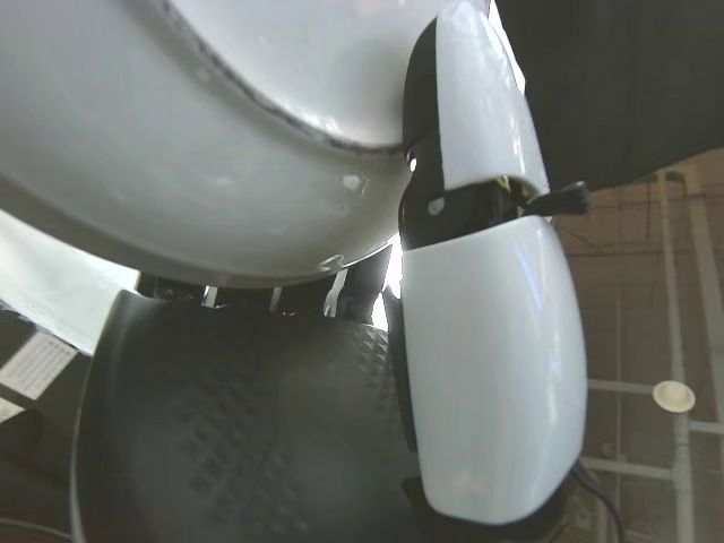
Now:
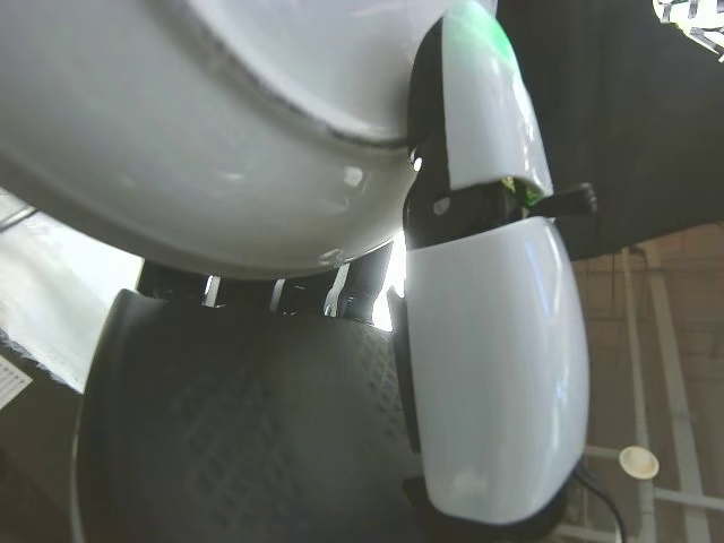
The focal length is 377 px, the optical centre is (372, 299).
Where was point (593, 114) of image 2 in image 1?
[620, 16]
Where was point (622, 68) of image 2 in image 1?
out of view
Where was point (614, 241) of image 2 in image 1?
[647, 163]
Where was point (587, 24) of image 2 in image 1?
out of view
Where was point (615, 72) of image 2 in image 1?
out of view
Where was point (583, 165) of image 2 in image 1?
[610, 78]
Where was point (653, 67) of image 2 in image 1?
out of view
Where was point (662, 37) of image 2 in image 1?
out of view
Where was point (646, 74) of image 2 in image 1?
out of view
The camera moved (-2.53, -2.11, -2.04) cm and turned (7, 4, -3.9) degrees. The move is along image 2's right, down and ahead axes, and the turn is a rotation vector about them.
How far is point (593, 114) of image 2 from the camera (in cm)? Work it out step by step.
Same point in image 1: (620, 16)
Lens distortion: too large to triangulate
Depth ≈ 89.2 cm
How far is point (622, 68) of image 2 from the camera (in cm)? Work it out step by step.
Same point in image 1: out of view, so can't triangulate
Depth ≈ 82.8 cm
